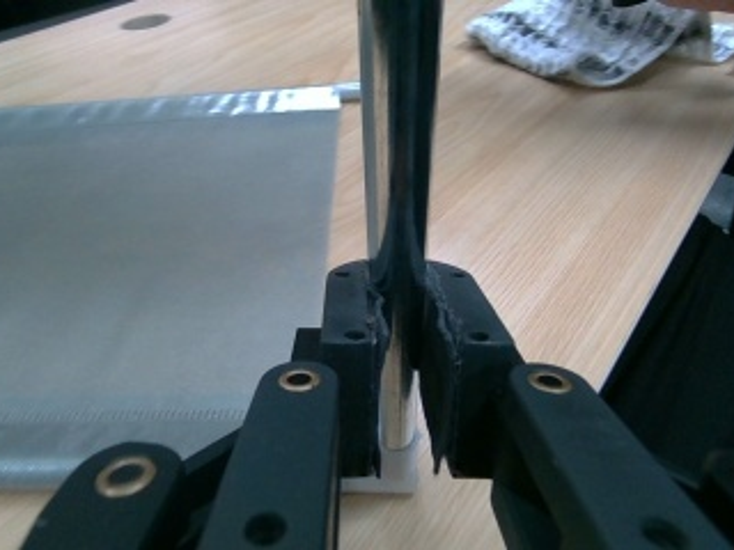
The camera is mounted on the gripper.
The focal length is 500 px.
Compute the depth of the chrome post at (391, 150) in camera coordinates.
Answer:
I'd estimate 0.079 m.
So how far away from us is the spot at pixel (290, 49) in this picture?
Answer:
Somewhere near 0.415 m.
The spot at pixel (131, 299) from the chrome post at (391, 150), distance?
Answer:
0.167 m or so.
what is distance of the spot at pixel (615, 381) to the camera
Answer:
0.174 m.
